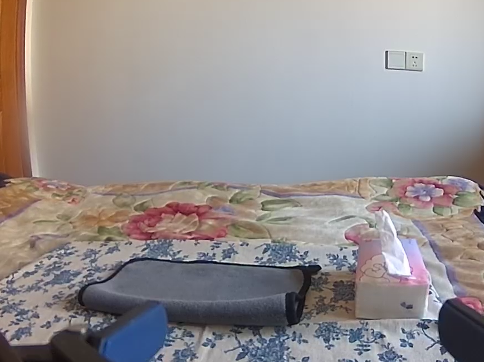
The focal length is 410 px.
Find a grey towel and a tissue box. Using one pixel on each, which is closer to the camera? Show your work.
Grey towel: pixel (139, 279), depth ≈ 57.1 cm
Tissue box: pixel (384, 294), depth ≈ 48.9 cm
Compare the depths: 48.9 < 57.1
Answer: tissue box
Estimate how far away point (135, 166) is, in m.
1.926
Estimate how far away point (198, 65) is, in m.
1.779
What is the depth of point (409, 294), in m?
0.485
